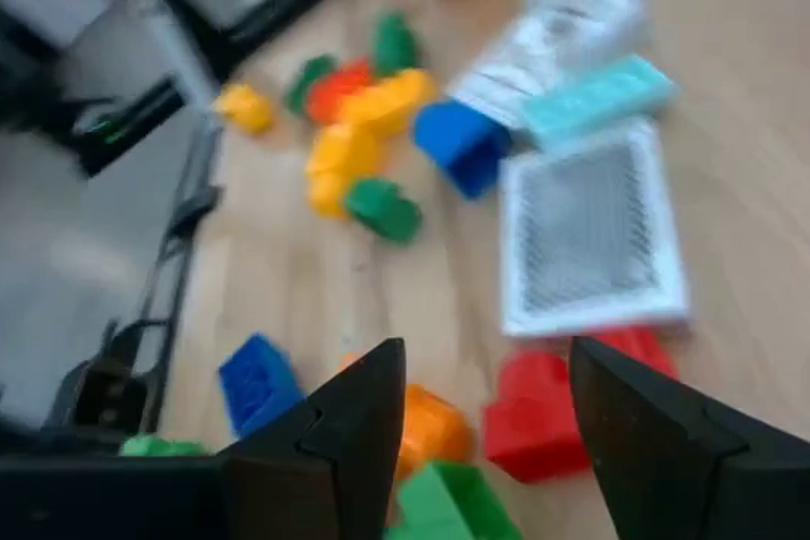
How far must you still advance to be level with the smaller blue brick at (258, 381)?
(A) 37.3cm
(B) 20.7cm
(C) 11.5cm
(C)
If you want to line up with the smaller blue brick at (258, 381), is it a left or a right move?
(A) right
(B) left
(B)
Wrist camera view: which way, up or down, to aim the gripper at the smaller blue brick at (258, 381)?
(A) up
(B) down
(B)
